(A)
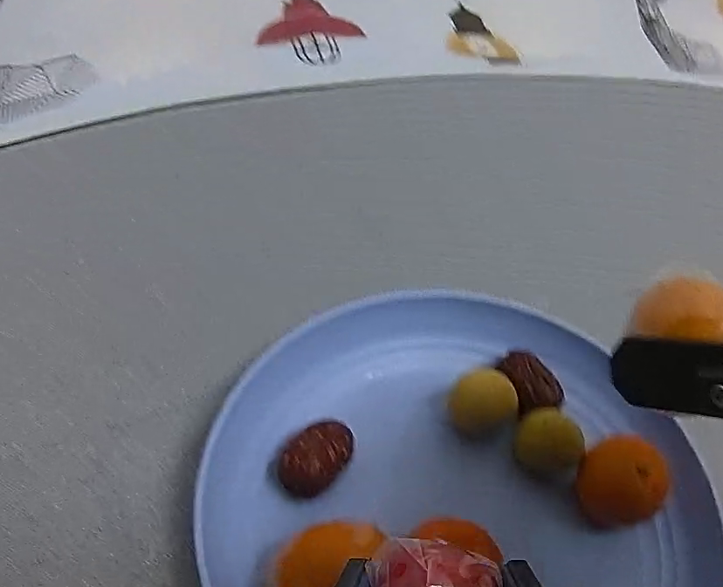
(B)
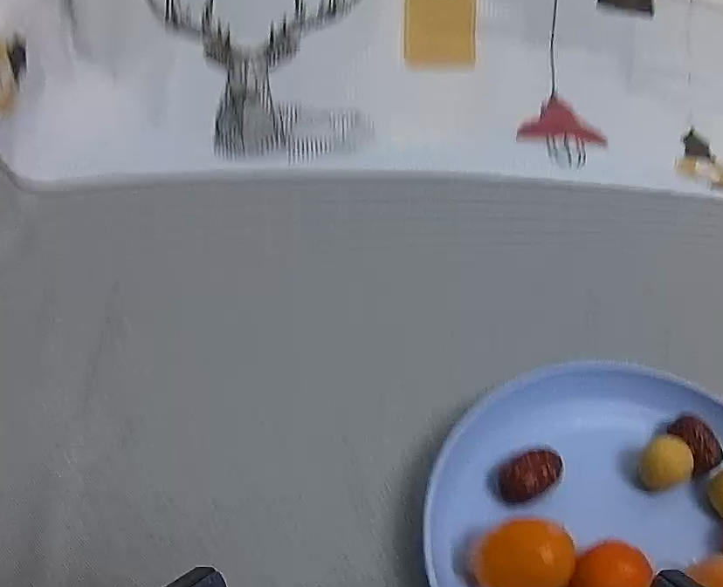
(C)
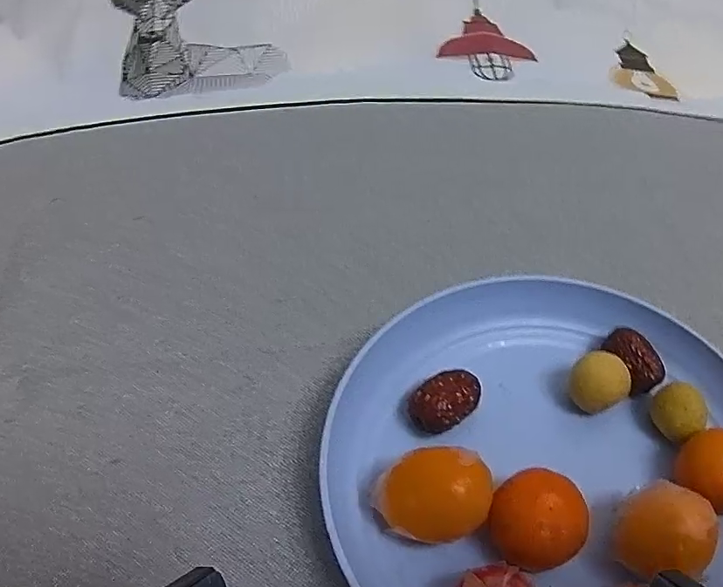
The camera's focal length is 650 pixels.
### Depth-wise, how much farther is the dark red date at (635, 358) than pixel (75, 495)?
1.4 in

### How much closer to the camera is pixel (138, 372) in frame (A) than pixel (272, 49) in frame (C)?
8.5 in

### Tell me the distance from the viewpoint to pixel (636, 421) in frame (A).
10.1 in

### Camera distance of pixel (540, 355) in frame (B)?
13.8 in

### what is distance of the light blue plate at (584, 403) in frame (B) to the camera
12.1 in

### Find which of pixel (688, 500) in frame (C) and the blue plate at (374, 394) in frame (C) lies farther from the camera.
The blue plate at (374, 394) in frame (C)

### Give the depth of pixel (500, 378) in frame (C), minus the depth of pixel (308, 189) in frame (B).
-6.8 in

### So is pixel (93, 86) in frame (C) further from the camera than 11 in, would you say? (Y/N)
Y

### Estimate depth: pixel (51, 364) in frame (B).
12.8 in

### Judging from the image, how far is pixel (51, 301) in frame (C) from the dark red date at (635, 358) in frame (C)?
11.2 in

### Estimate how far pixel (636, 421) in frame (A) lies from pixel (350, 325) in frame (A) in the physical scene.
5.0 in

